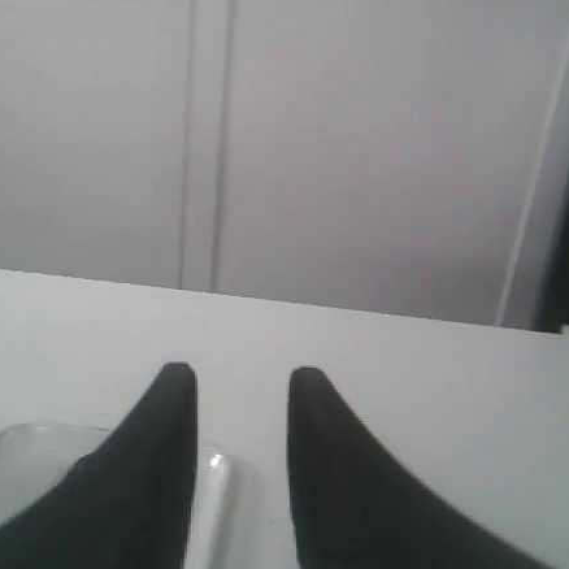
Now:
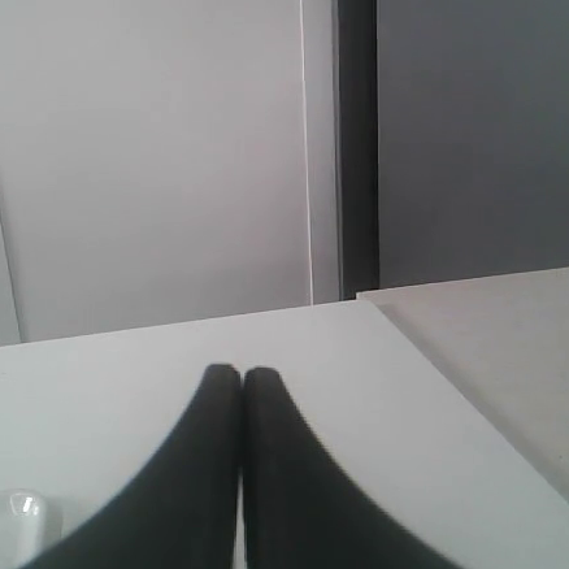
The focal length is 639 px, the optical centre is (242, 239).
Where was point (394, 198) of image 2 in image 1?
out of view
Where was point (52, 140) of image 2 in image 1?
[281, 100]
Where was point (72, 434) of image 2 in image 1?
[257, 401]
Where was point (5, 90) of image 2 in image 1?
[250, 45]
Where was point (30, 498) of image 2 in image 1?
[219, 455]
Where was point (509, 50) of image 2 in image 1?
out of view
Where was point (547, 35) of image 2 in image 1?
out of view
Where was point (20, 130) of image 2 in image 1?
[254, 85]
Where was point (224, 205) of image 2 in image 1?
[433, 196]
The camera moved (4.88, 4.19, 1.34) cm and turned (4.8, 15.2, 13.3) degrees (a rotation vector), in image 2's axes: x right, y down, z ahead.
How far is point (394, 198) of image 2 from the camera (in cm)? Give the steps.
Same point in image 1: out of view, so can't triangulate
Depth: about 114.5 cm
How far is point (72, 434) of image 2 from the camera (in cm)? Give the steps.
Same point in image 1: (257, 401)
Lens distortion: small
Without the rotation = (257, 401) rotated by (-4.8, -15.2, -13.3) degrees = (130, 475)
Shift in x = 130 - 72 = 58 px
Pixels from centre = 130 - 242 = -112 px
Depth = (focal length * move right - pixels from centre * move ahead) / shift = (639 * 4.88 - (-112) * 1.34) / 58 = (3118.32 - (-150.08)) / 58 = 3268.4 / 58 = 56.4 cm
